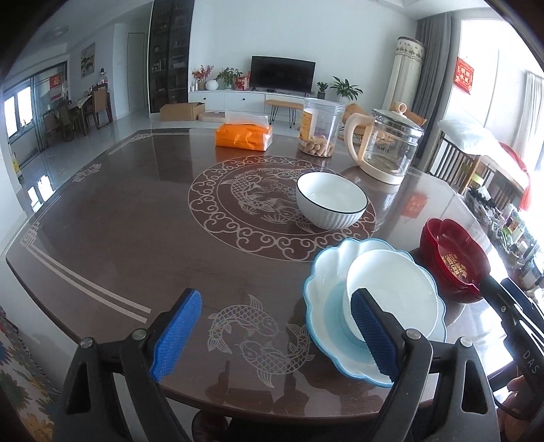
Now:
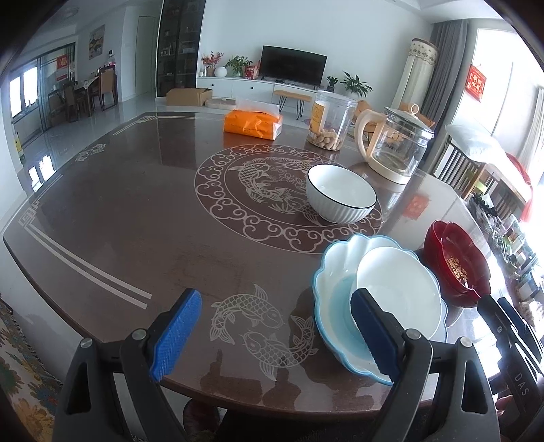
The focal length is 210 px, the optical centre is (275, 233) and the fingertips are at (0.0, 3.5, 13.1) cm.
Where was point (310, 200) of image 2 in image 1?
[301, 209]
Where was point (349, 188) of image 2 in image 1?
[339, 194]
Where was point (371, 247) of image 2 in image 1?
[362, 250]
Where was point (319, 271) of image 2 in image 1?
[309, 279]
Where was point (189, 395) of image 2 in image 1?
[196, 406]
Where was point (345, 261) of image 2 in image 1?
[338, 266]
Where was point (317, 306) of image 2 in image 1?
[308, 313]
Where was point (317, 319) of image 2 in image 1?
[309, 325]
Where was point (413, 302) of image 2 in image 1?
[409, 302]
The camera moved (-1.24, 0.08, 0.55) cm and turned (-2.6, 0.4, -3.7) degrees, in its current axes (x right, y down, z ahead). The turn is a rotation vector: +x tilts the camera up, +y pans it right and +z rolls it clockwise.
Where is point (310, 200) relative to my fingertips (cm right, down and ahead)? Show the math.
Match in image 1: (301, 209)
Lens distortion: small
Corrected for the turn = (301, 209) rotated by (2.6, -0.4, 3.7) degrees = (301, 201)
Parallax in x = 301 - 310 = -9 px, too small to triangulate
Depth ~ 30.2 cm
Right of the camera ~ 5.2 cm
Down from the camera ~ -4.9 cm
Offset = (right, down, depth) - fingertips = (5.2, -4.9, 30.2) - (0.0, 3.5, 13.1) = (5.2, -8.4, 17.1) cm
Between the fingers? no
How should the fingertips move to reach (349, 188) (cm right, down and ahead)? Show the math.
Match in image 1: (339, 194)
Lens distortion: small
Corrected for the turn = (339, 194) rotated by (2.6, -0.4, 3.7) degrees = (341, 188)
Parallax in x = 341 - 349 = -8 px, too small to triangulate
Depth ~ 33.4 cm
Right of the camera ~ 12.6 cm
Down from the camera ~ -7.7 cm
Offset = (right, down, depth) - fingertips = (12.6, -7.7, 33.4) - (0.0, 3.5, 13.1) = (12.6, -11.2, 20.3) cm
Between the fingers? no
